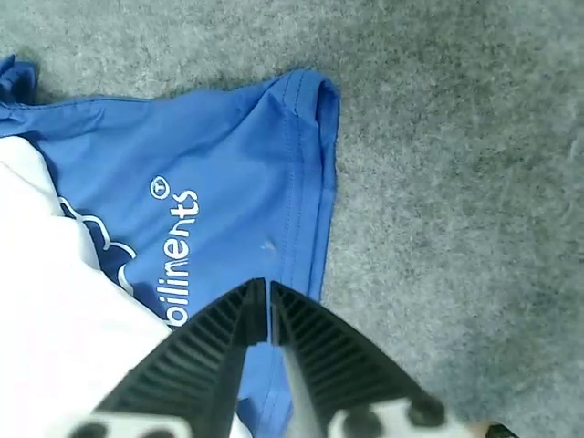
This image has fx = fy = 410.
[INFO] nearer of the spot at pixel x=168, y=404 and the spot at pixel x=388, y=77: The spot at pixel x=168, y=404
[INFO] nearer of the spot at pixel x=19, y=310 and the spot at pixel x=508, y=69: The spot at pixel x=508, y=69
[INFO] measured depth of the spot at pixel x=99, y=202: 9.5 in
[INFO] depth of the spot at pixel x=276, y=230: 9.3 in
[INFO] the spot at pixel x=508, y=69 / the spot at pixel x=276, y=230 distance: 5.8 in
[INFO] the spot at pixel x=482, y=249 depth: 9.1 in
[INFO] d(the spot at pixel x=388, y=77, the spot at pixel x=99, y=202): 6.9 in
